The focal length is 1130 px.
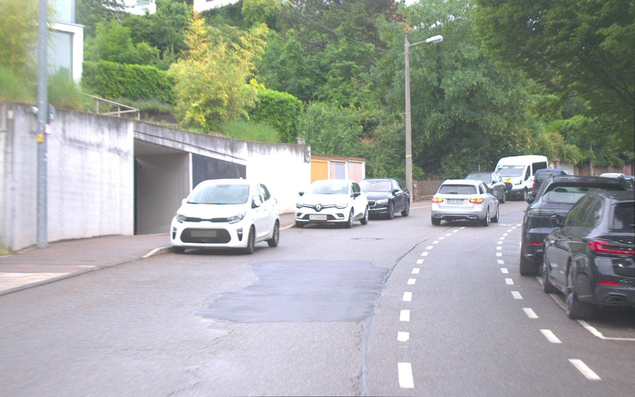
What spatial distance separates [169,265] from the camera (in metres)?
19.9

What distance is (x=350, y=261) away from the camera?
69.2ft

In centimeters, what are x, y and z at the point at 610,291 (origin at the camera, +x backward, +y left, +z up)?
(-1180, -308, -100)

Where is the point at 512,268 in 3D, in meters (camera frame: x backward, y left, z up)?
(-20.71, -3.61, -1.34)

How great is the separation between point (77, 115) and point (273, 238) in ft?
16.1

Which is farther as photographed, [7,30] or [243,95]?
[243,95]

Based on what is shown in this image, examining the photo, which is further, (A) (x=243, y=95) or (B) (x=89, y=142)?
(A) (x=243, y=95)

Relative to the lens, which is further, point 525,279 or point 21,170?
point 21,170

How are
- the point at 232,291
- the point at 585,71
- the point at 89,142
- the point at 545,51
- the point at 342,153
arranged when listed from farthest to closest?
the point at 342,153 > the point at 89,142 > the point at 585,71 > the point at 545,51 > the point at 232,291

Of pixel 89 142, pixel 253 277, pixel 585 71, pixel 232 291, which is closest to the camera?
pixel 232 291

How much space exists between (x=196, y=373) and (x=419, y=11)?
62242 mm

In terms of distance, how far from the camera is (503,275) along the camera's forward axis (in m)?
19.1

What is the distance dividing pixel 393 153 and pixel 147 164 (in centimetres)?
3733

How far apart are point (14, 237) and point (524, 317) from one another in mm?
11665

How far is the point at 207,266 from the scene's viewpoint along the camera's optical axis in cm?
2015

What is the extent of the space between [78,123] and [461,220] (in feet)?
47.5

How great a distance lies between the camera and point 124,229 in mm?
27055

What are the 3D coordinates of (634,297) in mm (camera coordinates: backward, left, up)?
(-11844, -3339, -1072)

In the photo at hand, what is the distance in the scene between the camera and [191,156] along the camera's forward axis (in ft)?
109

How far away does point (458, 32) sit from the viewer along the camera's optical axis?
7233 centimetres

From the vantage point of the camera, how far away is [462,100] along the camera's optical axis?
68.9m

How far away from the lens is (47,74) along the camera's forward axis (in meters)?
26.5

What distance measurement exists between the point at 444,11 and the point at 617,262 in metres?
58.4
